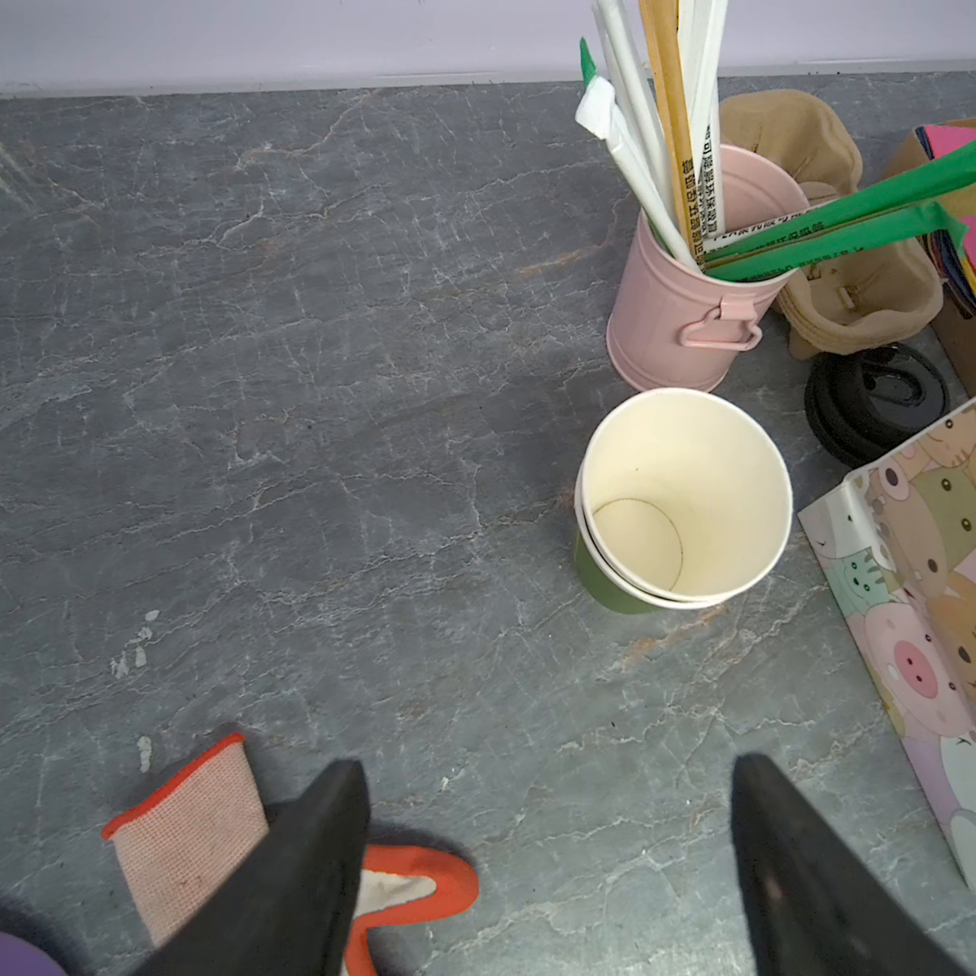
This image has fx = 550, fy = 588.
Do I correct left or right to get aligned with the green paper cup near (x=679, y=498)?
Right.
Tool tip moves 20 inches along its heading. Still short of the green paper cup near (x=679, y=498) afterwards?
No.
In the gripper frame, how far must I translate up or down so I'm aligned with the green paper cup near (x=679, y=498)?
2.4 inches down.
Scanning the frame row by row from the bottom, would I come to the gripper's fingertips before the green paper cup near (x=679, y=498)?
Yes.
